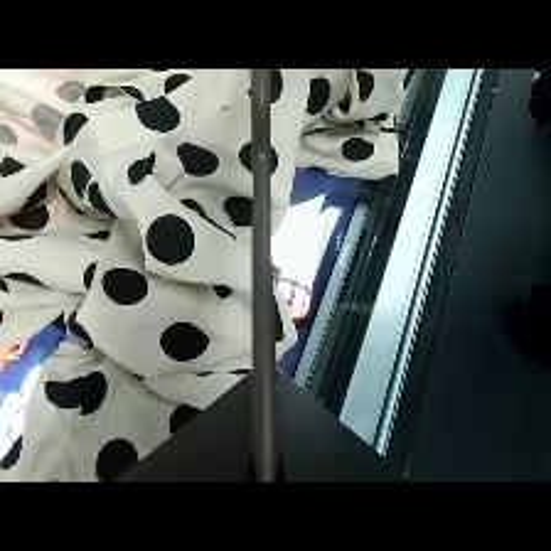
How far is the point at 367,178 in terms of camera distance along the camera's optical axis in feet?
1.703

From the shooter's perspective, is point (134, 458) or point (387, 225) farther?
point (387, 225)

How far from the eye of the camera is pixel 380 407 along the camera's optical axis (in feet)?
1.383

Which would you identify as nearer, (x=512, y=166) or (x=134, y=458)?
(x=134, y=458)

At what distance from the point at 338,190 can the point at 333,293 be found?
0.339 ft

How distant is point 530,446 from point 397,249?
0.600 ft

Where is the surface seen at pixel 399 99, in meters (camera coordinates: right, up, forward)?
(0.137, 0.180, 0.569)

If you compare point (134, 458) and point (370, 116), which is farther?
point (370, 116)

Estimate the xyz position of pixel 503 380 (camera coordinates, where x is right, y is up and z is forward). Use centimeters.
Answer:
(18.0, -6.9, 43.3)

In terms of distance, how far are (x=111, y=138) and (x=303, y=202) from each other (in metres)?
0.183

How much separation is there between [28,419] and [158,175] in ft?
0.539

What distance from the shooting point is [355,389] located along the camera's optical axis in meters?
0.425

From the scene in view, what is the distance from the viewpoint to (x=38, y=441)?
1.092 ft

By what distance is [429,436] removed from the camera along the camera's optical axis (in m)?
0.399

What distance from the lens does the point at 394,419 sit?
41.2 centimetres

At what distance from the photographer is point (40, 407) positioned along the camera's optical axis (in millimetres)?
339

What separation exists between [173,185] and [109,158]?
0.043 meters

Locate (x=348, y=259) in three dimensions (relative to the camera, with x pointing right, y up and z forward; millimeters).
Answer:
(74, 22, 483)

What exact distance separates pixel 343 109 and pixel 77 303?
27.7 cm

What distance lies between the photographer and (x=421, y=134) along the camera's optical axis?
57.9 cm

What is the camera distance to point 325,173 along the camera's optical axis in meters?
0.519
